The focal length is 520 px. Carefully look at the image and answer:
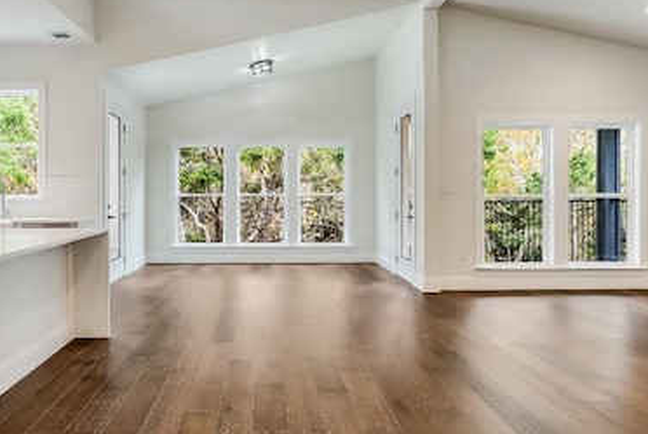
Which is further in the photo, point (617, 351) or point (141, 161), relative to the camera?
point (141, 161)

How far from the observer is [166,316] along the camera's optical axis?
15.2 feet

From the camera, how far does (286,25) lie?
228 inches

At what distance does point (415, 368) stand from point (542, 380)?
2.38ft

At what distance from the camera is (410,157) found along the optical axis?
675cm

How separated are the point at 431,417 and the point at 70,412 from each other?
1796 mm

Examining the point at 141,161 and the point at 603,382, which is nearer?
the point at 603,382

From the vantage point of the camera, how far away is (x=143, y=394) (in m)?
2.80

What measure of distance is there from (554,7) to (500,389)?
4.36m

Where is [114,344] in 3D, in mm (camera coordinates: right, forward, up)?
(-1541, 3692, -925)

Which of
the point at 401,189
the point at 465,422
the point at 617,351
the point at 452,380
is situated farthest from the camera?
the point at 401,189

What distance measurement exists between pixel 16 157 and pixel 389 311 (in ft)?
14.6

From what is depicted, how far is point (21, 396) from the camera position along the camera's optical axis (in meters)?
2.70

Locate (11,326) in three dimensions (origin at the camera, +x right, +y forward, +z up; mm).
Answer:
(-1819, 2873, -636)

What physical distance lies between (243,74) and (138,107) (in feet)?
5.61

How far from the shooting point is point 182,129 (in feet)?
27.1

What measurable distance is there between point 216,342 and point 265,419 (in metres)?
1.37

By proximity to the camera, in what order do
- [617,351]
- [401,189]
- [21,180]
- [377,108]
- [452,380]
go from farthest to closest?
1. [377,108]
2. [401,189]
3. [21,180]
4. [617,351]
5. [452,380]

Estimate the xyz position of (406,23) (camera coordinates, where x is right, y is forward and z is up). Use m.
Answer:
(1.02, 6.58, 2.45)

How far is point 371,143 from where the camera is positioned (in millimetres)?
8587

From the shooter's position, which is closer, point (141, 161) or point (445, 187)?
point (445, 187)

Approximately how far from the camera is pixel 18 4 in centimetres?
430

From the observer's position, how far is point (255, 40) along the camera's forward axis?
5.83 meters
